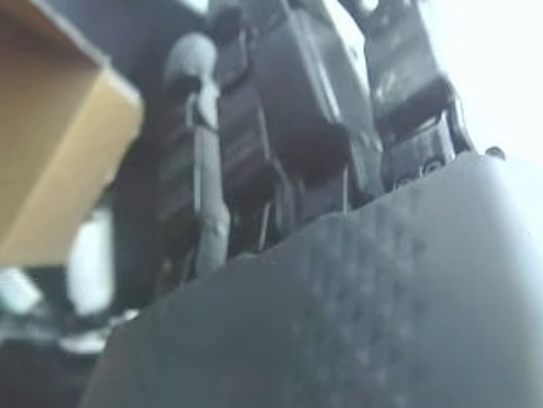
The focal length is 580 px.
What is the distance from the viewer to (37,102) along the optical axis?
35.4 cm

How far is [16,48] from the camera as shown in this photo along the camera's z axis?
0.352m

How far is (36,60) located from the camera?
352mm

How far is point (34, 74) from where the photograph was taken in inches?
13.89

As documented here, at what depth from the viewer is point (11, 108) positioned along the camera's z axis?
35.4cm

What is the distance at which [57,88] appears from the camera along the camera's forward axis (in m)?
0.353
